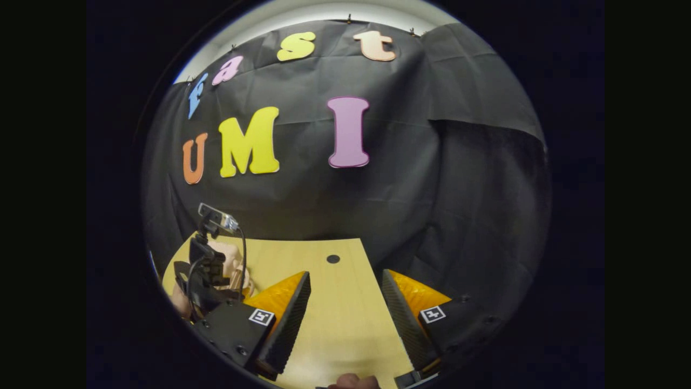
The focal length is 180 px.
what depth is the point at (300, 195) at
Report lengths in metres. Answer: 0.765
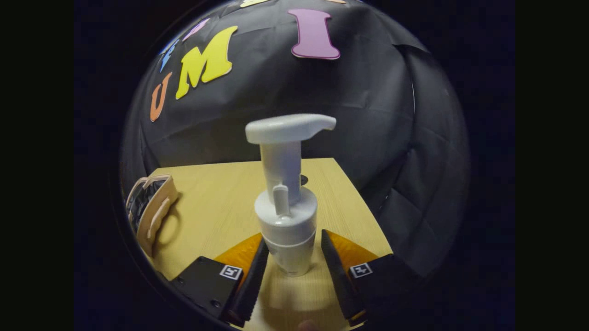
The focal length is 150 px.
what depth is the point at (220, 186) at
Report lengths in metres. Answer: 0.402
